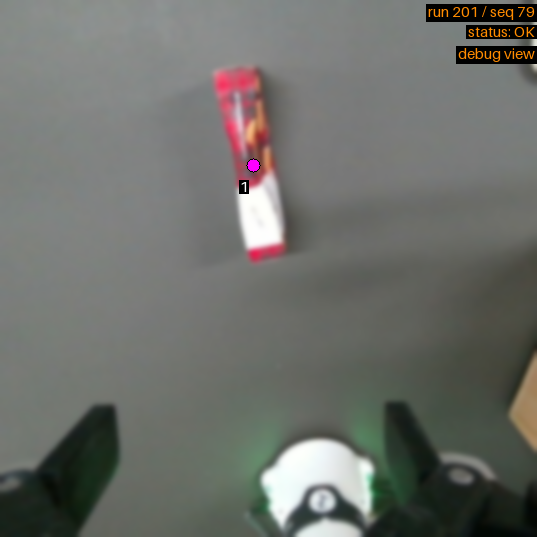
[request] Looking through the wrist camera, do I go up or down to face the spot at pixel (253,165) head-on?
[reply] Up.
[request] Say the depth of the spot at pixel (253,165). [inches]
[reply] 19.3 inches.
